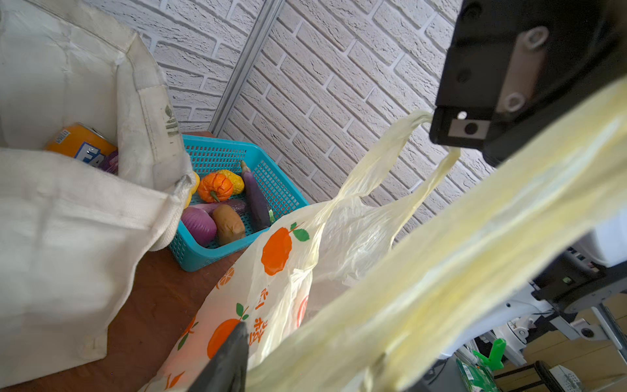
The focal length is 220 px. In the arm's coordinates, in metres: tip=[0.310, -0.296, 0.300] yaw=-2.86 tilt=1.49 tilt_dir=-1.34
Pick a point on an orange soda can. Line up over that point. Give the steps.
Orange soda can: pixel (77, 142)
Where the gripper would land: (305, 332)
Error right in the picture ~ -0.255 m
Error up in the picture ~ 0.241 m
Picture right, in the arm's axes = (cos(yaw), sin(yaw)) = (cos(-2.86), sin(-2.86)) = (-0.961, -0.278)
Picture up, in the arm's axes = (-sin(yaw), cos(yaw)) = (0.278, -0.961)
Move = error right * picture right + error up * picture up = -0.255 * (-0.961, -0.278) + 0.241 * (0.278, -0.961) = (0.312, -0.161) m
Target = tip + move = (0.310, -0.296) + (0.312, -0.161) = (0.622, -0.457) m
Distance to move = sqrt(0.312**2 + (-0.161)**2) = 0.351 m
Already lined up (within 0.02 m)? 0.351 >= 0.02, so no
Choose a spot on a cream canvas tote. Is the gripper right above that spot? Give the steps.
Cream canvas tote: pixel (68, 221)
Where the gripper would land: (305, 332)
Error right in the picture ~ -0.134 m
Error up in the picture ~ 0.064 m
Picture right, in the arm's axes = (cos(yaw), sin(yaw)) = (cos(-2.86), sin(-2.86)) = (-0.961, -0.278)
Picture up, in the arm's axes = (-sin(yaw), cos(yaw)) = (0.278, -0.961)
Move = error right * picture right + error up * picture up = -0.134 * (-0.961, -0.278) + 0.064 * (0.278, -0.961) = (0.147, -0.024) m
Target = tip + move = (0.310, -0.296) + (0.147, -0.024) = (0.457, -0.320) m
Distance to move = sqrt(0.147**2 + (-0.024)**2) = 0.149 m
Lined up (within 0.02 m)? 0.149 >= 0.02, so no
